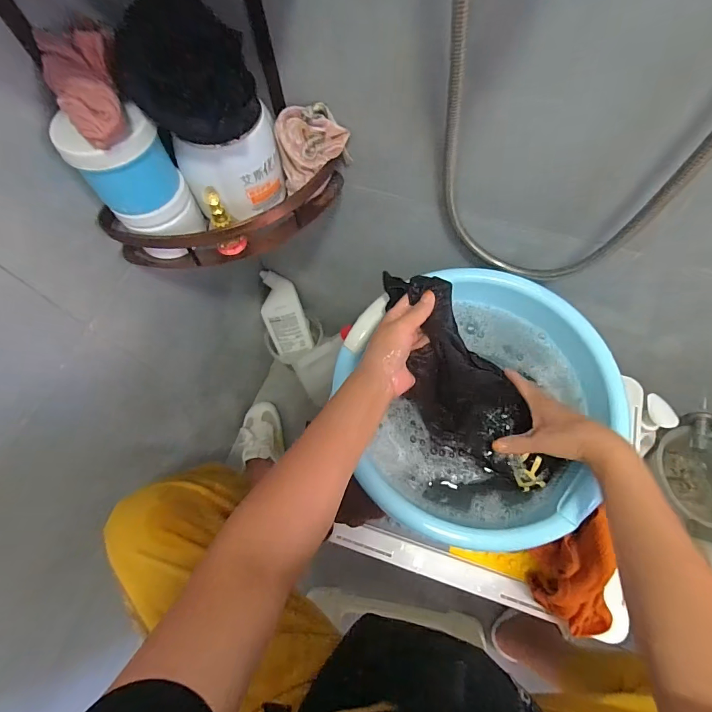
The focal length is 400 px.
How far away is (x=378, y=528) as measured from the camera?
57.8cm

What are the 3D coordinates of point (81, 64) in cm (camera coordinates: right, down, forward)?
(-22.8, -24.2, 33.0)

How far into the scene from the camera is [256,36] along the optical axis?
40.7cm

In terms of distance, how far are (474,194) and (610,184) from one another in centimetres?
13.9

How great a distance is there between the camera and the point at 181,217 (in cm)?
44.4

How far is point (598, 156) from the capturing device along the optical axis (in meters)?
0.40

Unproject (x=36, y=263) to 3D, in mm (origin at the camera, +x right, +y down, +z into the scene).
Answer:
(-325, -94, 403)

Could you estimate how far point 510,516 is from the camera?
0.48 metres

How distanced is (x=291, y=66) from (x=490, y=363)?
1.413 feet

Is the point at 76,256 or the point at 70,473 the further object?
the point at 70,473

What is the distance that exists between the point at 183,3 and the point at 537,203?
401mm

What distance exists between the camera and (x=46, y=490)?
50.4cm

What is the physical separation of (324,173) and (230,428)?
66.0cm

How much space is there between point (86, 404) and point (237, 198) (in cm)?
33.7

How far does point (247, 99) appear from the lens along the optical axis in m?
0.39

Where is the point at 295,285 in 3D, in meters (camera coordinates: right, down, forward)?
(-0.131, -0.152, 0.860)

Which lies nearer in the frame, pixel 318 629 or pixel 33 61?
pixel 33 61

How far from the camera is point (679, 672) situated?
0.28 m

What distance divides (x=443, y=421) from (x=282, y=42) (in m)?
0.46

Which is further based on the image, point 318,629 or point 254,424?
point 254,424

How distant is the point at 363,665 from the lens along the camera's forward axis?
1.371 ft

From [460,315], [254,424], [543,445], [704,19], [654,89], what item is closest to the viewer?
[704,19]

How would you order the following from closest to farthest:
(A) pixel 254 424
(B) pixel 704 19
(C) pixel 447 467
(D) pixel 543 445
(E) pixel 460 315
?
(B) pixel 704 19
(D) pixel 543 445
(C) pixel 447 467
(E) pixel 460 315
(A) pixel 254 424
